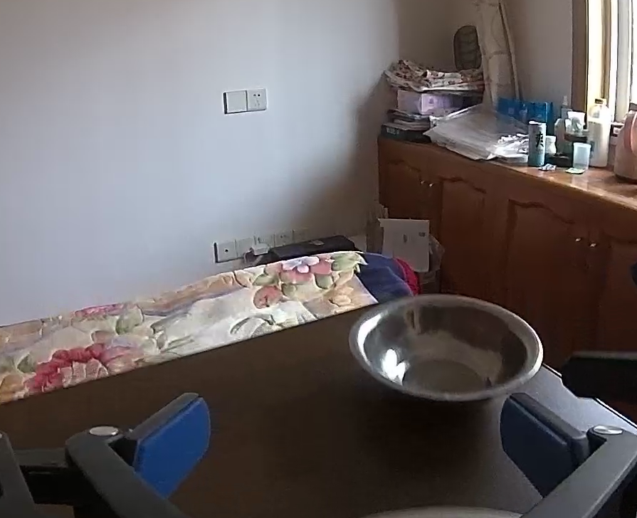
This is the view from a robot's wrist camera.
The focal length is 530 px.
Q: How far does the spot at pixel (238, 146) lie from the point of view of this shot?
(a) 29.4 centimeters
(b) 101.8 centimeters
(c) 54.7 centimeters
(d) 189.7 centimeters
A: d
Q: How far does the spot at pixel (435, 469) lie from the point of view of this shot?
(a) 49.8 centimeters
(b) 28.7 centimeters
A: b
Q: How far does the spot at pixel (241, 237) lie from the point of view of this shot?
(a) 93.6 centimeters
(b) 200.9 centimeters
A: b
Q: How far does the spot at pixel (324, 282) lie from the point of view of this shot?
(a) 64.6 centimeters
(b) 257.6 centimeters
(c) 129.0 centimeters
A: c
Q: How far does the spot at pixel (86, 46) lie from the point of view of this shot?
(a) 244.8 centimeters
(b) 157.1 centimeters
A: b
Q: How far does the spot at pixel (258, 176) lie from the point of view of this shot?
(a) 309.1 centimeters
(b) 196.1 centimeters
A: b
